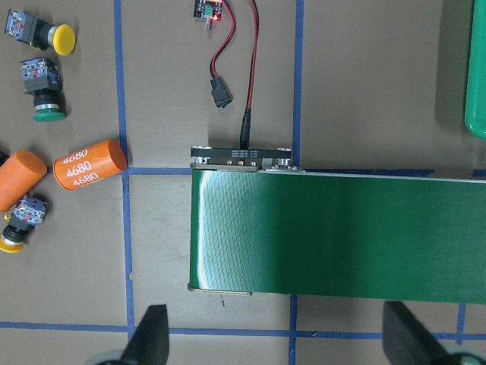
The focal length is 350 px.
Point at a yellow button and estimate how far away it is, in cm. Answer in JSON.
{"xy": [63, 37], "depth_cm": 45.3}
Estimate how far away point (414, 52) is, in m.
0.457
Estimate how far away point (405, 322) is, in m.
0.125
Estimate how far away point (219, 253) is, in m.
0.426
